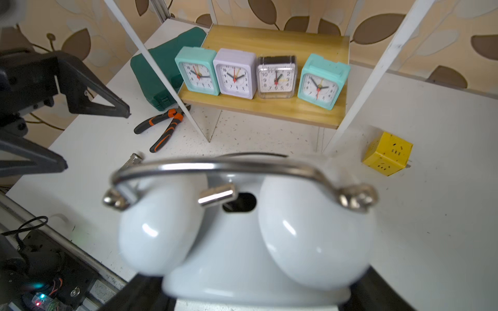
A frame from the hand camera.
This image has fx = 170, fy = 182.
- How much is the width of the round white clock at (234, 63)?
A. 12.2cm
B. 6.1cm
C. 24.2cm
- B. 6.1cm
